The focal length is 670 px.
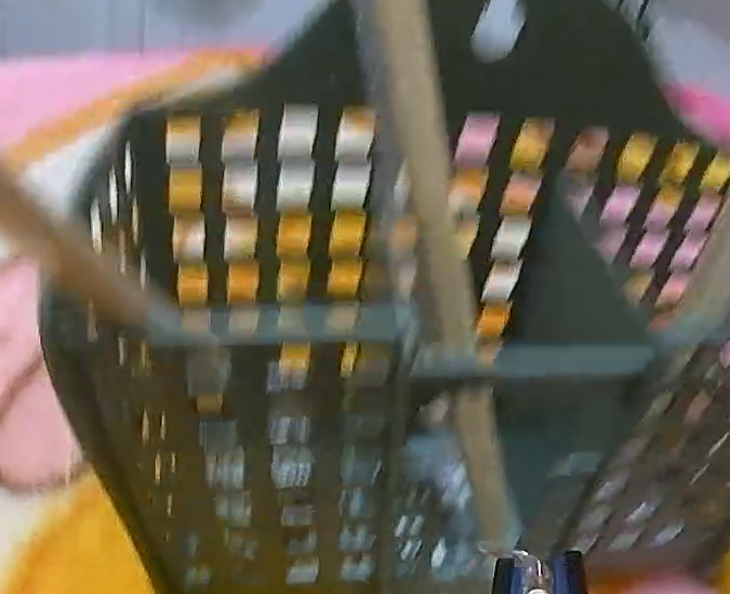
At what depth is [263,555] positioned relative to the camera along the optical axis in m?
0.153

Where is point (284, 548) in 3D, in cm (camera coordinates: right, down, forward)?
(-2.1, 5.9, 15.2)

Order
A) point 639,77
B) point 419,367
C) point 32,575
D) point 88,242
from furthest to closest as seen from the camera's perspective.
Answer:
1. point 32,575
2. point 639,77
3. point 419,367
4. point 88,242

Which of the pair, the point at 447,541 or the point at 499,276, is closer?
the point at 447,541

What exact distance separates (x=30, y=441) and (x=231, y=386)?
0.491 ft

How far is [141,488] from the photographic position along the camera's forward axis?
0.427 ft

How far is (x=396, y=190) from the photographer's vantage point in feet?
0.490

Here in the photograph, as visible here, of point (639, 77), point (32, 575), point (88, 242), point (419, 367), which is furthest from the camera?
point (32, 575)

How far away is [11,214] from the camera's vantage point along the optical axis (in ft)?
0.266

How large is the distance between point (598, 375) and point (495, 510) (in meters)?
0.060

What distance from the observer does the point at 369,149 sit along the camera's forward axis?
169 millimetres

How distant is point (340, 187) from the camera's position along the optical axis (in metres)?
0.174

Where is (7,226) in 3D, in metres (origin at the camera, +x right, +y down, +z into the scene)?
(-0.050, -0.012, 0.082)

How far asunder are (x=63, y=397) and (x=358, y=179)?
9.4 cm

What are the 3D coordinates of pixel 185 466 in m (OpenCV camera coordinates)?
(-0.037, 0.032, 0.128)

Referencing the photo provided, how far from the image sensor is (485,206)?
17.8cm

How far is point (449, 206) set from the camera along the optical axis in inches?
5.84

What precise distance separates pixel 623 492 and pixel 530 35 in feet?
0.382

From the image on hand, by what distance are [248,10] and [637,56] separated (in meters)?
1.282

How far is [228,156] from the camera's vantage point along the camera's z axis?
0.542 ft

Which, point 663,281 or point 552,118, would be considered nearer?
point 552,118

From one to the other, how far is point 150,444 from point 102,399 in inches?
0.60

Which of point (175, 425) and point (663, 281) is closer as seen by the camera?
point (175, 425)
